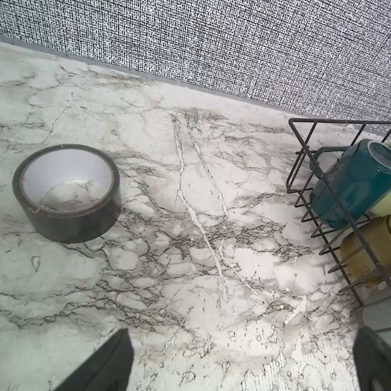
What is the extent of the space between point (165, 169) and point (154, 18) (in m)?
0.278

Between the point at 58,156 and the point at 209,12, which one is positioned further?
the point at 209,12

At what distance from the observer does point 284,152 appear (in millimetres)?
464

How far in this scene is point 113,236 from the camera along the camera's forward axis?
318 mm

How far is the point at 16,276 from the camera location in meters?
0.280

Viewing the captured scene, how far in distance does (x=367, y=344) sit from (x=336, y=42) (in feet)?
1.897

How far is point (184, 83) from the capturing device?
540mm

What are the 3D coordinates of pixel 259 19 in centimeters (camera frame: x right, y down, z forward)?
(12.3, -30.8, 46.2)

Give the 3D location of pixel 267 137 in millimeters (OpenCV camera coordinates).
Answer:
(144, -106, 478)

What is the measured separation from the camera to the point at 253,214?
1.215 feet

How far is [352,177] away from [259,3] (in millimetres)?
347

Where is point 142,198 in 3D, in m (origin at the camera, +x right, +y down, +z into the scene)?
(-0.066, 0.005, 0.353)

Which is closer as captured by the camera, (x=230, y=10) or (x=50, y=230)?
(x=50, y=230)

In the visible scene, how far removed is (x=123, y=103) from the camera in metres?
0.448

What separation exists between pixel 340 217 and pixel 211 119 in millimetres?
277

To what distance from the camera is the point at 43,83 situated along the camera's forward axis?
438 millimetres

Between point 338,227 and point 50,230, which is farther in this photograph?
point 338,227

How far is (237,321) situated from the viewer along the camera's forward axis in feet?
0.929

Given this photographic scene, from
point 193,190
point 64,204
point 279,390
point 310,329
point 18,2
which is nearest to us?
point 279,390

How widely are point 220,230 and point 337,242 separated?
0.639ft

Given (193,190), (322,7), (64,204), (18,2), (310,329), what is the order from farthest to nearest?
1. (18,2)
2. (322,7)
3. (193,190)
4. (64,204)
5. (310,329)

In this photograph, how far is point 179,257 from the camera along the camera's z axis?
1.033ft

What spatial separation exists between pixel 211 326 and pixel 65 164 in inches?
9.50
